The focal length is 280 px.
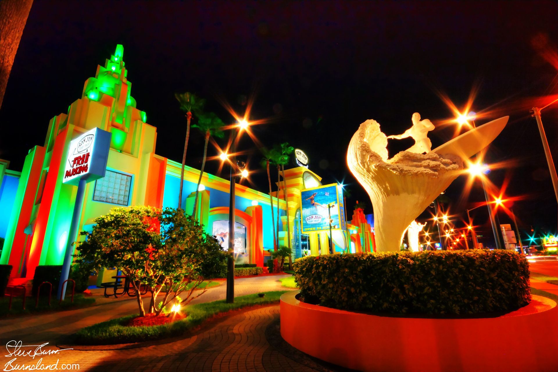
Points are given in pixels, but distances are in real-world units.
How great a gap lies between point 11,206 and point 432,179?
27.4m

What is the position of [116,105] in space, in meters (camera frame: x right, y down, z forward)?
(-12.52, -6.21, 21.19)

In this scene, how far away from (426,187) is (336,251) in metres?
28.8

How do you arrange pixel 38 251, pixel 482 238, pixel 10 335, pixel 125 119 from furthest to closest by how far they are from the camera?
pixel 482 238 > pixel 125 119 > pixel 38 251 > pixel 10 335

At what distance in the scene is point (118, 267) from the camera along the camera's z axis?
6785 millimetres

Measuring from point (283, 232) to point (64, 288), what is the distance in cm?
2567

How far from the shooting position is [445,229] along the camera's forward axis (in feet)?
226

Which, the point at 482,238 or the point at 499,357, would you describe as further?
the point at 482,238

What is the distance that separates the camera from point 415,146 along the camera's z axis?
8820mm

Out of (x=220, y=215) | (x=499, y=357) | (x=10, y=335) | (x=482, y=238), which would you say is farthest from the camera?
(x=482, y=238)

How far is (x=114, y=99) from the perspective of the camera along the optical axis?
21.0 m

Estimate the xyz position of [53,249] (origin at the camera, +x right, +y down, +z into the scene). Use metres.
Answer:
(-12.57, 3.56, 15.33)

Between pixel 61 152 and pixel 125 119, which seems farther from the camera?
pixel 125 119

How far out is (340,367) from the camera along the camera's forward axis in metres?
4.50

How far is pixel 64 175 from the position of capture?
1405 centimetres

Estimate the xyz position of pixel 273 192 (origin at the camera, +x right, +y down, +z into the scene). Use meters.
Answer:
(-0.85, 1.01, 43.59)

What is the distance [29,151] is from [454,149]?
2615cm

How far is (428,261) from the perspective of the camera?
471 centimetres

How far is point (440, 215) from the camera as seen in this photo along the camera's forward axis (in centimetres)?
4809

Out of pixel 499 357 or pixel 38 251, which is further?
pixel 38 251

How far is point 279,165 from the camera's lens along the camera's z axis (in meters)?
37.4

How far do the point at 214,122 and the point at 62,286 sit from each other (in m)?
17.1

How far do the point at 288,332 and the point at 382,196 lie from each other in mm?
4597
